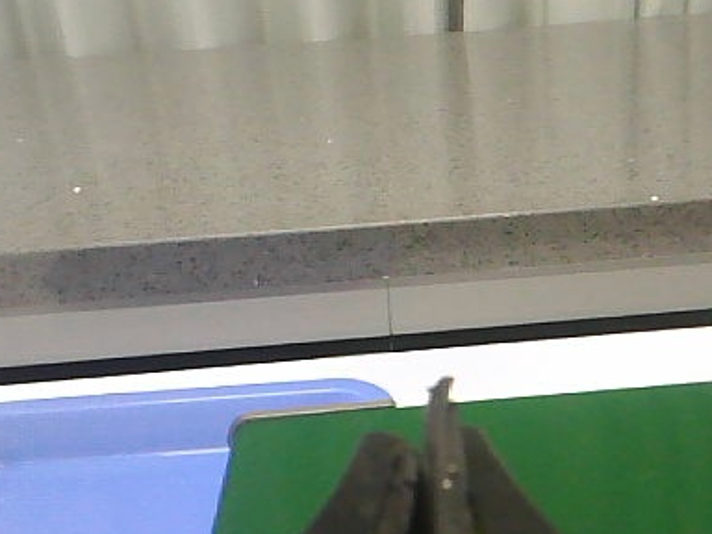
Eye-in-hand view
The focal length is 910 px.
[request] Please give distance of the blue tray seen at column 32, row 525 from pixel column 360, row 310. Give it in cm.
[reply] Pixel column 360, row 310 lies at a distance from the blue tray seen at column 32, row 525 of about 23.5 centimeters.
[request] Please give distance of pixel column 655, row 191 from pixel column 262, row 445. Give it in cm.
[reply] Pixel column 262, row 445 lies at a distance from pixel column 655, row 191 of about 32.5 centimeters.
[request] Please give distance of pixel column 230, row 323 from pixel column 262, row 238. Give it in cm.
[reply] Pixel column 262, row 238 lies at a distance from pixel column 230, row 323 of about 6.7 centimeters.
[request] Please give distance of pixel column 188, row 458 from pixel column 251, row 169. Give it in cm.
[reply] Pixel column 251, row 169 lies at a distance from pixel column 188, row 458 of about 26.2 centimeters.
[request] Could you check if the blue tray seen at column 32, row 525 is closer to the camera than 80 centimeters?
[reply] Yep
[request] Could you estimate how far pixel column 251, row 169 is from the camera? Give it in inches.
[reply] Relative to the camera, pixel column 251, row 169 sits at a depth of 27.7 inches.
